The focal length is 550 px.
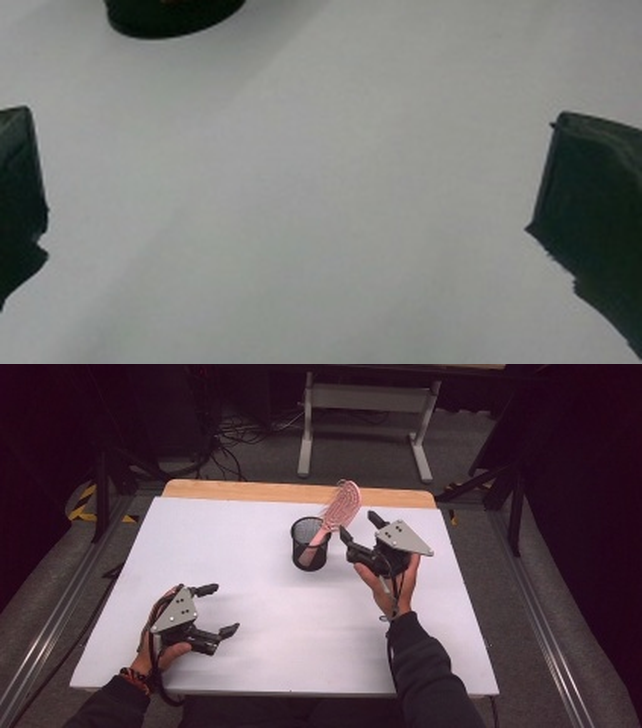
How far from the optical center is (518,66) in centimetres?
24.2

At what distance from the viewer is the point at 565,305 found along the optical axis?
161 mm

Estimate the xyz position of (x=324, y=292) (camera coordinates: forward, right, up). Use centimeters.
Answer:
(16.7, 0.1, -3.3)

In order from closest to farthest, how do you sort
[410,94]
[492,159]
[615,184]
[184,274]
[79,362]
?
[615,184]
[79,362]
[184,274]
[492,159]
[410,94]

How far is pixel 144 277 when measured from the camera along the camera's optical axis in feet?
0.57

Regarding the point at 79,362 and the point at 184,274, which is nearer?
the point at 79,362

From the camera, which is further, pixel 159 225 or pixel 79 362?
pixel 159 225

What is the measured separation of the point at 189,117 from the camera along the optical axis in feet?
0.76

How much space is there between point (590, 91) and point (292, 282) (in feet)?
0.47

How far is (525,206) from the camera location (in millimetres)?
187

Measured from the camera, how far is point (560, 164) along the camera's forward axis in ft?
0.29

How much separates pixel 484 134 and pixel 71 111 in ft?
0.59

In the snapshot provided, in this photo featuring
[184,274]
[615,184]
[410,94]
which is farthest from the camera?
[410,94]

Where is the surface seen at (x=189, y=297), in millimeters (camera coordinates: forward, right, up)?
(168, -41, -36)

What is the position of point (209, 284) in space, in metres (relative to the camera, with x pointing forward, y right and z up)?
(0.171, -0.036, -0.032)

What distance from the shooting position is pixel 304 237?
18.2 cm

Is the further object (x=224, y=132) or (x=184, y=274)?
(x=224, y=132)

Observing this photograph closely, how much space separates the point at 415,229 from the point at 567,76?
105 mm

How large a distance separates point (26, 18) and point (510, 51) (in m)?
0.28

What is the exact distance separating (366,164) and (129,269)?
0.304 ft

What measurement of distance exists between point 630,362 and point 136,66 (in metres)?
0.23

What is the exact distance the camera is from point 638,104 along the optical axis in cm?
22.0

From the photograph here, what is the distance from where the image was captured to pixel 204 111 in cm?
23.4
